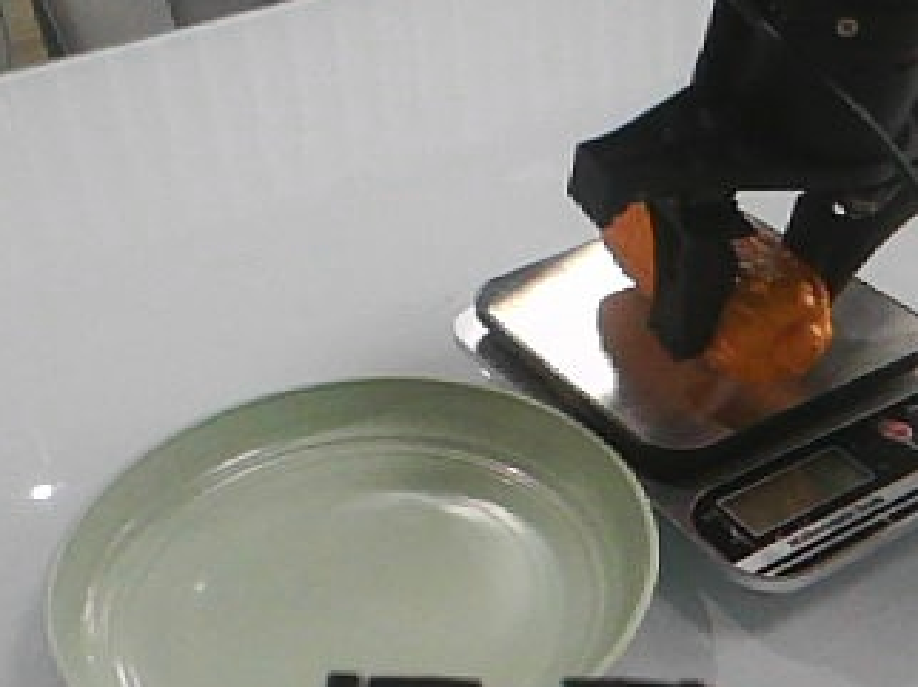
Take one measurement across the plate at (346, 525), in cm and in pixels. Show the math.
True size ≈ 19.4 cm
Opposite edges: (50, 631), (650, 518)
Size in the image = √((650 − 50)² + (631 − 518)²) = 611 px
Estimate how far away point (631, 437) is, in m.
0.485
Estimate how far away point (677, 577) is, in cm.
48.0
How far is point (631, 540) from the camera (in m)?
0.461
